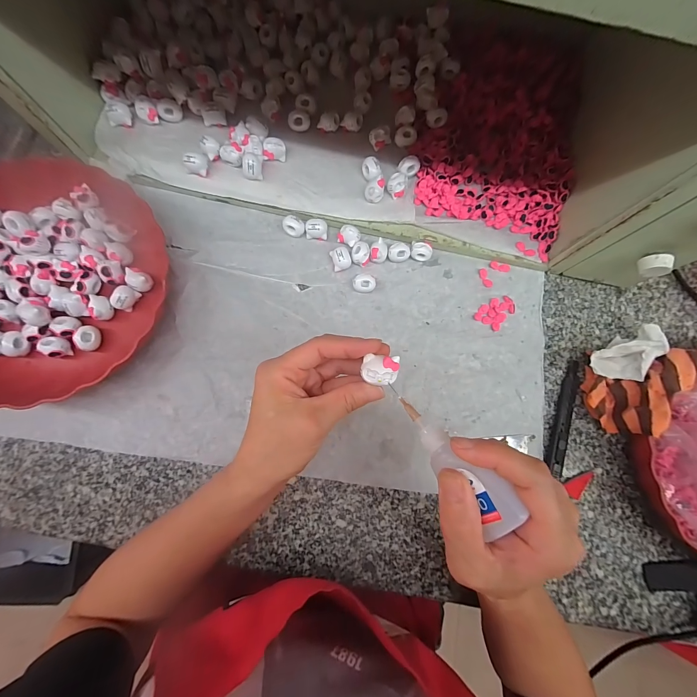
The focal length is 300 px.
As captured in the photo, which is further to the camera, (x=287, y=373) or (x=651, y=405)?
(x=651, y=405)

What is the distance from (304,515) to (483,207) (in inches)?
15.81

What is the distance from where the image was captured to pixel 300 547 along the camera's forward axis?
30.9 centimetres

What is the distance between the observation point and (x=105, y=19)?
12.79 inches

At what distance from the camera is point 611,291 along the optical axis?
38.2cm

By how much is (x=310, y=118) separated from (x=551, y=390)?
434mm

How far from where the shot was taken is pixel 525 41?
0.377m

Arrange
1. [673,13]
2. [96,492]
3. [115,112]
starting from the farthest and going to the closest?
[115,112]
[96,492]
[673,13]

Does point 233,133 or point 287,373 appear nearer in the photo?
point 287,373

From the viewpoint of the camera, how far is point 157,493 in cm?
30.8

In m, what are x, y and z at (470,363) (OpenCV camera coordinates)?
(0.142, 0.018, 0.352)

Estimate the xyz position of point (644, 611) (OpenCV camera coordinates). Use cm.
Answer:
(31.1, 27.7, 31.9)

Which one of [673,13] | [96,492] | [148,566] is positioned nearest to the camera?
[673,13]

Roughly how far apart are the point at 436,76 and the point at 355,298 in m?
0.298

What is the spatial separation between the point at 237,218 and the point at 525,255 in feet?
1.138

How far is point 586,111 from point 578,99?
19 mm

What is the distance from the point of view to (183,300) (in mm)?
337

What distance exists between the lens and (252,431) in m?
0.202

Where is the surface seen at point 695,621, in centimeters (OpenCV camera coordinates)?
(36.7, 28.8, 32.0)

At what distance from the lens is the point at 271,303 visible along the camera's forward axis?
0.345 meters

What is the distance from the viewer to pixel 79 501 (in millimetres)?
303

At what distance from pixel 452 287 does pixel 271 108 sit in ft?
0.986
